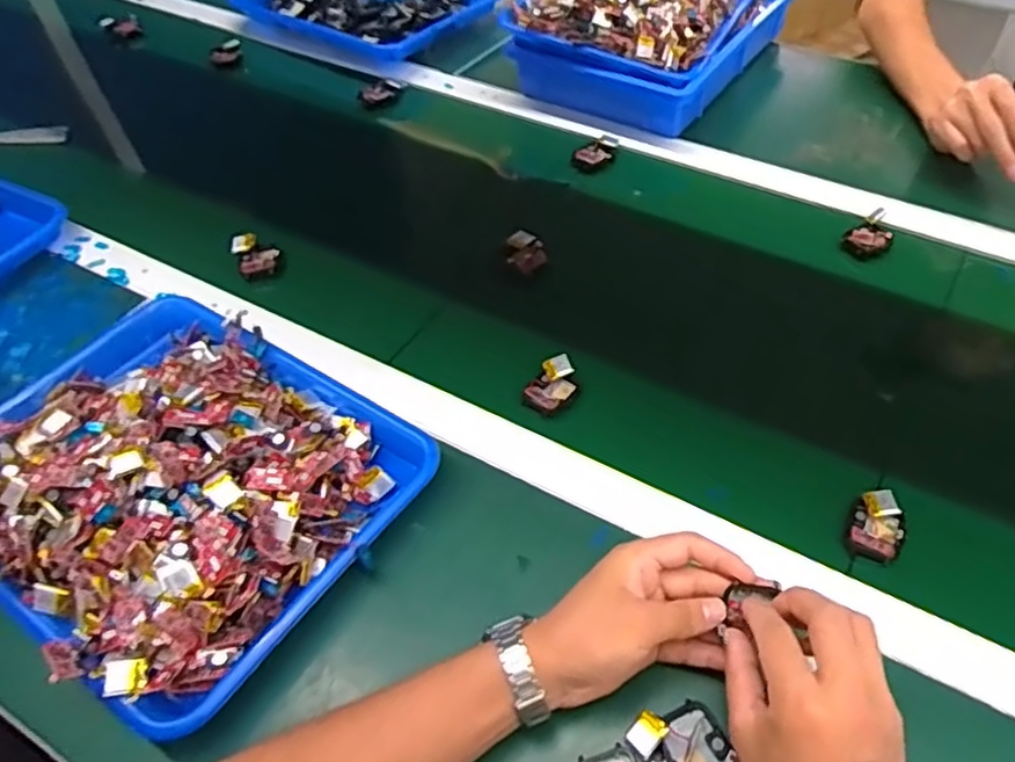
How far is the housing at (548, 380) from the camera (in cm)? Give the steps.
Edge pixels: (568, 355), (531, 407)
Actual size ≈ 5.3 cm
Apparent size = √((568 − 531)² + (407 − 355)²) = 64 px
Focal length ≈ 720 px
Depth = focal length × actual size / apparent size = 720 × 5.3 / 64 = 59.6 cm
